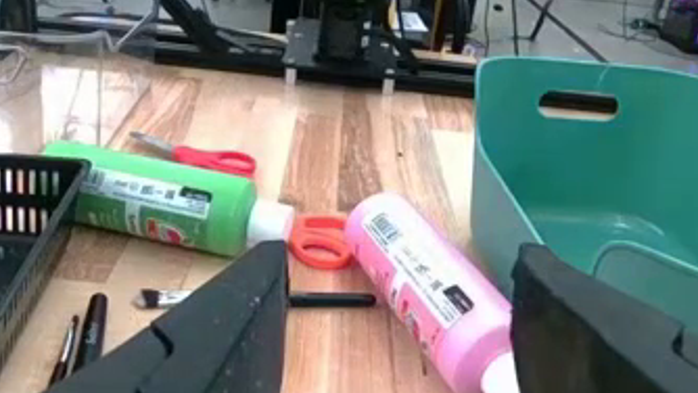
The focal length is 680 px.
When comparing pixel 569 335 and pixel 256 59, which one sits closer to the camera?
pixel 569 335

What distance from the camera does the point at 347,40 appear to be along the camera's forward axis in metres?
0.730

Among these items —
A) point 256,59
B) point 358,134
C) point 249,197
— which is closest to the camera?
point 249,197

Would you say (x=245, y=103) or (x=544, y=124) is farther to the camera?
(x=245, y=103)

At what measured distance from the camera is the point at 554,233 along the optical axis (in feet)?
1.648

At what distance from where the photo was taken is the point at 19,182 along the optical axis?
398 millimetres

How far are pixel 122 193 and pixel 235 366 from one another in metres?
0.360

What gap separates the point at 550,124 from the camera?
0.499 m

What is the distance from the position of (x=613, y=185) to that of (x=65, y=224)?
0.384 metres

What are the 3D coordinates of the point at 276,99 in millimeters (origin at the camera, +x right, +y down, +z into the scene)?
(-74, -100, 684)

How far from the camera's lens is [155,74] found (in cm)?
71.4

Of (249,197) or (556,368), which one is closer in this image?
(556,368)

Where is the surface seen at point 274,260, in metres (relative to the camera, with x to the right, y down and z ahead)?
(-0.011, 0.009, 0.095)

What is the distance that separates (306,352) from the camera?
1.188 feet

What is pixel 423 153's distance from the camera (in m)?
0.612

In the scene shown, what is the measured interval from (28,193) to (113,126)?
159mm

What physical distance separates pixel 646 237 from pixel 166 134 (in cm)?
39.2

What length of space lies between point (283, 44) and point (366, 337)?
1.634ft

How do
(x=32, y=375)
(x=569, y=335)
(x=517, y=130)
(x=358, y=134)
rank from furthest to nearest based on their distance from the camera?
(x=358, y=134) > (x=517, y=130) > (x=32, y=375) > (x=569, y=335)

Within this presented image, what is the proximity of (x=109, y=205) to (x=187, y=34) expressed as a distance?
0.365 meters

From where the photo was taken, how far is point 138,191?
40.9 centimetres

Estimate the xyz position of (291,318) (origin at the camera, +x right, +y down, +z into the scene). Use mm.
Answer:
(-33, 68, 385)

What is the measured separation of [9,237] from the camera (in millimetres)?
405
